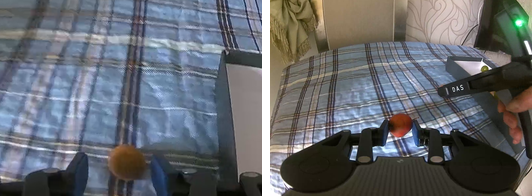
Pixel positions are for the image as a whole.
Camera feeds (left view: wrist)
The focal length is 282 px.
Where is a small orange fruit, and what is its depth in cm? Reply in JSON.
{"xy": [126, 161], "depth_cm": 18.0}
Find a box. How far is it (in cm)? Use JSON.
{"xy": [228, 123], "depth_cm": 17.7}
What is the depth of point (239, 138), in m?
0.202
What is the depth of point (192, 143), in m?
0.206
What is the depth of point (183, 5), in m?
0.335
